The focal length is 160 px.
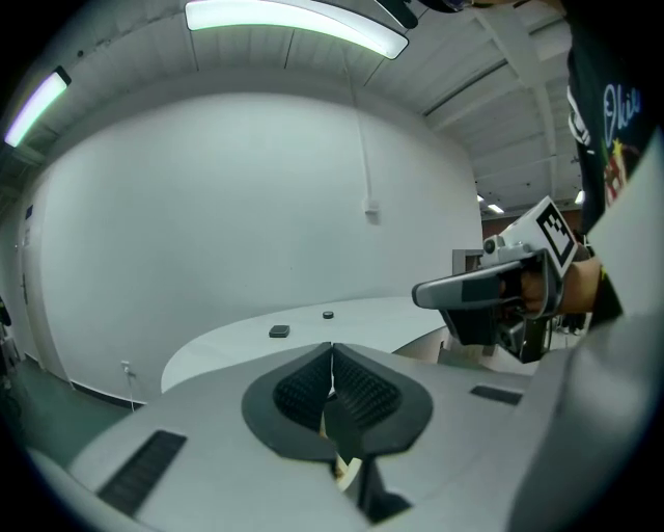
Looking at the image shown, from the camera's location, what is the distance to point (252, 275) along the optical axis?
76.8 cm

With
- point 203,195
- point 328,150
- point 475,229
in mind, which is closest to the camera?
point 203,195

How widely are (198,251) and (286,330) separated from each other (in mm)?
624

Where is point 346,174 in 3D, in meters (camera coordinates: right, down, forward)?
(0.089, -0.588, 0.928)

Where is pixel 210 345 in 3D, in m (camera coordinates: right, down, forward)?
(-0.432, 0.287, 0.433)

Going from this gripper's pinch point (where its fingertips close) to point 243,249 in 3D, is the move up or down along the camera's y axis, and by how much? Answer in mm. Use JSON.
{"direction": "up", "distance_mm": 130}

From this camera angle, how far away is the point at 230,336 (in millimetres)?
514

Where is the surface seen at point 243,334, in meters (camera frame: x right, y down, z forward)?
(-0.352, 0.275, 0.540)

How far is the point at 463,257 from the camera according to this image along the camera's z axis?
1.231 meters

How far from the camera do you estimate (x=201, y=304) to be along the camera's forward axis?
0.676 meters

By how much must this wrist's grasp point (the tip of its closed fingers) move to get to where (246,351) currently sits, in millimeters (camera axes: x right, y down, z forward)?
(-281, 225, 314)

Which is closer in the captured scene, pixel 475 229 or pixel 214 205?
pixel 214 205

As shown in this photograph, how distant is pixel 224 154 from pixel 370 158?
0.958m

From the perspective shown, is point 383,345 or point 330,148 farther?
point 330,148

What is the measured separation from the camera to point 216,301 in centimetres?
70.4

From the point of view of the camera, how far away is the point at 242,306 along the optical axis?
0.752 m

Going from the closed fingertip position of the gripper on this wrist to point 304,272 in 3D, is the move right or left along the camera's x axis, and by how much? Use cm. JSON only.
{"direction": "left", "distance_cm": 16.3}

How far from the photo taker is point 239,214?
732 mm

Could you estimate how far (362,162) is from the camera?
968 mm

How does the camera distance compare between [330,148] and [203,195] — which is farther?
[330,148]

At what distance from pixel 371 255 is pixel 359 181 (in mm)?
502

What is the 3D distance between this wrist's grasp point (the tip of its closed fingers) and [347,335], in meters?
0.466

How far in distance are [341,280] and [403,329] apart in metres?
0.483

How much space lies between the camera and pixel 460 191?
142.0cm

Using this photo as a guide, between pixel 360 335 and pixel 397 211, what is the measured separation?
93.3 centimetres

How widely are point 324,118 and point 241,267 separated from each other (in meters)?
1.124

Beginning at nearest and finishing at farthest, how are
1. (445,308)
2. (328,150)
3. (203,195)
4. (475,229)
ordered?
(445,308) < (203,195) < (328,150) < (475,229)
